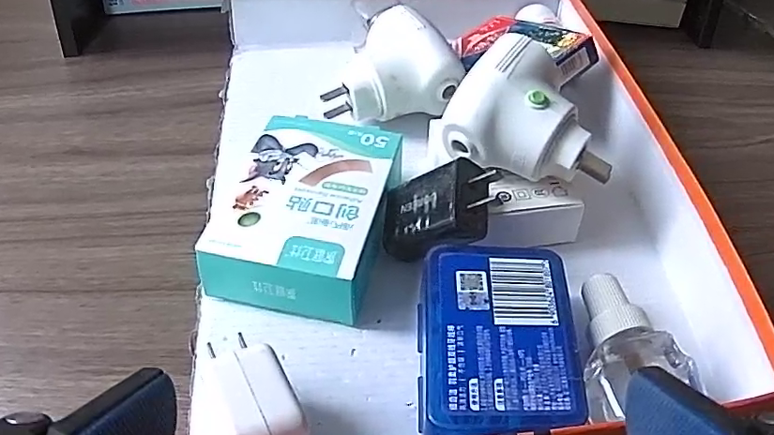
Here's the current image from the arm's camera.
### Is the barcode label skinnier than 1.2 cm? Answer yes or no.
no

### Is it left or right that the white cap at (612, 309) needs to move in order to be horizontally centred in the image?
left

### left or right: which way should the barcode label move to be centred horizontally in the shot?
left

